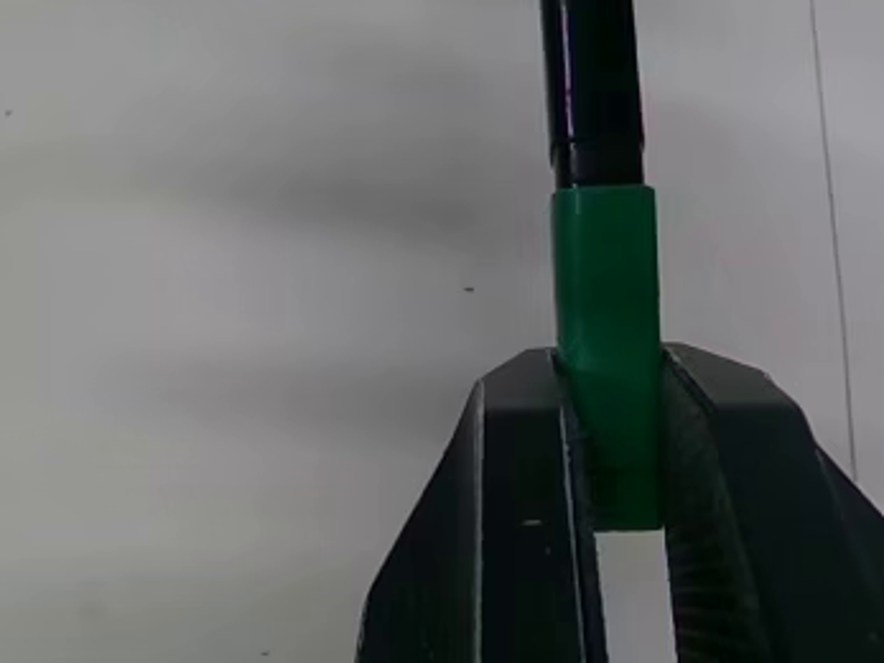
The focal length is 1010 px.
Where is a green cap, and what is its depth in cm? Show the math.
Location: (605, 340)
Edges: (604, 187), (613, 526)
Span in pixels = √((613 - 604)² + (526 - 187)²) = 339 px
Physical span ≈ 3.2 cm
Depth = focal length · physical span / span in pixels = 1010 · 3.2 / 339 = 9.5 cm
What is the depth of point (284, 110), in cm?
21.4
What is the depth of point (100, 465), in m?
0.182
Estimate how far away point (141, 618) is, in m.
0.179
